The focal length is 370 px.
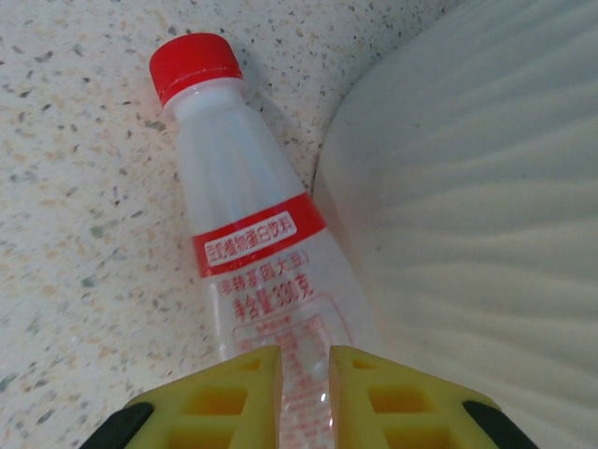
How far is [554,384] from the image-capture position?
86 millimetres

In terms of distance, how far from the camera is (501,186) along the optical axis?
9.2 centimetres

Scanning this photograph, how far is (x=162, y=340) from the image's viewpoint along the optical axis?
134 mm

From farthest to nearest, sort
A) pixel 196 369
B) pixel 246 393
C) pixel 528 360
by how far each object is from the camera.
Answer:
1. pixel 196 369
2. pixel 528 360
3. pixel 246 393

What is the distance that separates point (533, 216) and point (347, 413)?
2.44 inches

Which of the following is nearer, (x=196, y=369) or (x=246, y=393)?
(x=246, y=393)

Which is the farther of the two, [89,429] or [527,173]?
[89,429]

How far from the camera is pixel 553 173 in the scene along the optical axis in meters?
0.080

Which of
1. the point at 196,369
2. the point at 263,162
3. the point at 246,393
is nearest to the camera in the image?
the point at 246,393

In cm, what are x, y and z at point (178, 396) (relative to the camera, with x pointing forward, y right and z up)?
(6.6, -2.2, -3.0)

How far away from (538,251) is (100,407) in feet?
0.461

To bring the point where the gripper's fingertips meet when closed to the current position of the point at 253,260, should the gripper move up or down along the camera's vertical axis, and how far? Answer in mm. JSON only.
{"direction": "up", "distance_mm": 25}

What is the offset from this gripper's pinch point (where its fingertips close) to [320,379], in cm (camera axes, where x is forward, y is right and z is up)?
(1.6, 0.5, -1.0)

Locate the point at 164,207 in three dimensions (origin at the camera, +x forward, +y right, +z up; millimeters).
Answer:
(137, -51, 8)

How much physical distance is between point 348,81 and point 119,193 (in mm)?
124

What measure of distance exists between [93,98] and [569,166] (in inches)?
5.56

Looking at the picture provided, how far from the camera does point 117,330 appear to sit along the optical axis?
127mm

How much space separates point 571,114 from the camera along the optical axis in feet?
0.259

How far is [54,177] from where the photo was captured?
118 millimetres

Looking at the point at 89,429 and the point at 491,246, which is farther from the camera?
the point at 89,429

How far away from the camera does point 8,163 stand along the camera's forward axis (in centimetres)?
11.2

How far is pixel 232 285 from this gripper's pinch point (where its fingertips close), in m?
0.032

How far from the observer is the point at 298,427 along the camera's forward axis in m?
0.110

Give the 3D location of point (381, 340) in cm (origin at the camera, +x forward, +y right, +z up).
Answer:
(12.7, 2.8, -3.9)

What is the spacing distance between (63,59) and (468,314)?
0.497 feet

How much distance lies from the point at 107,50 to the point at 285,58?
7.4 centimetres

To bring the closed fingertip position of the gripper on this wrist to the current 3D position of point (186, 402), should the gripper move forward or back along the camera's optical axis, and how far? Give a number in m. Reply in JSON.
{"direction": "back", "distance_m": 0.029}
